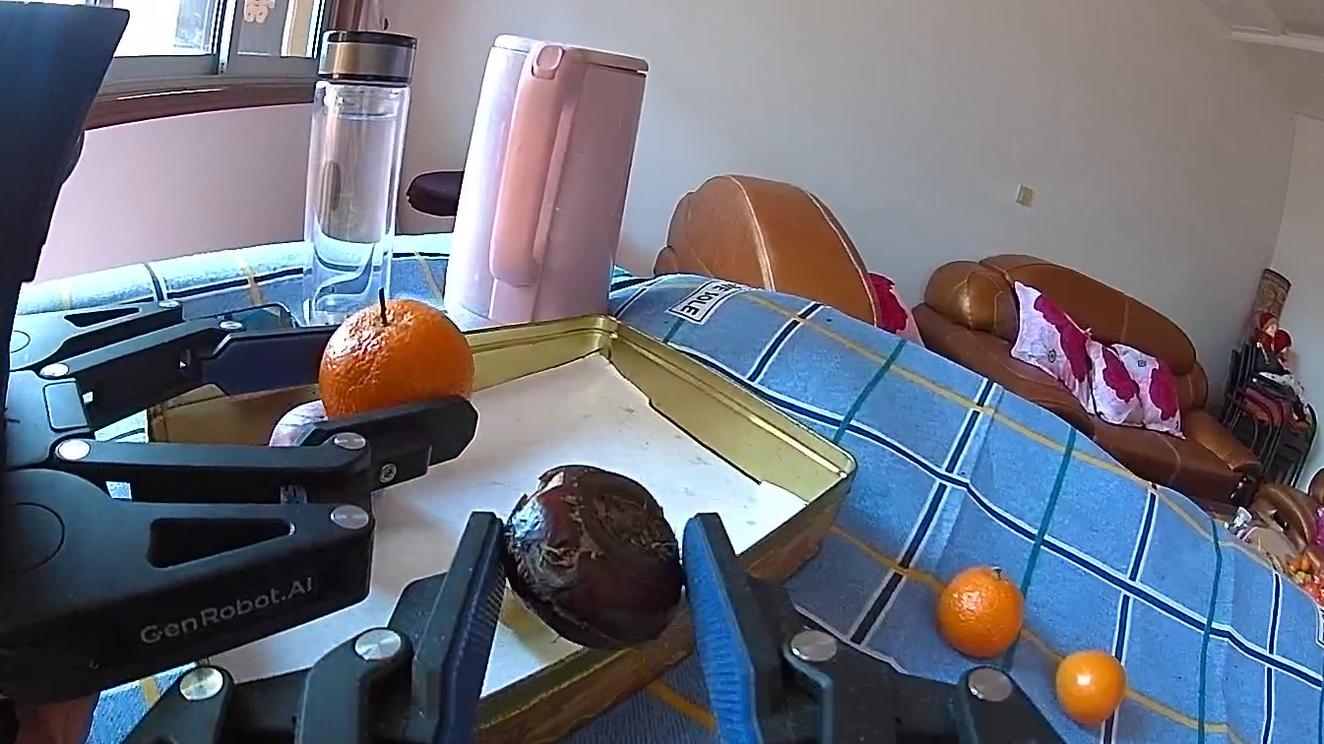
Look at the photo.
- Is the dark purple-brown fruit near x=591, y=546 slimmer than 0.02 m?
(1) Yes
(2) No
- (2)
- the spot where the dark purple-brown fruit near x=591, y=546 is: what camera-relative move (left/right, up/down, forward/back) gets the tray near x=541, y=693 there?
(1) right 0.013 m; up 0.056 m; back 0.042 m
(2) right 0.013 m; down 0.056 m; back 0.042 m
- (1)
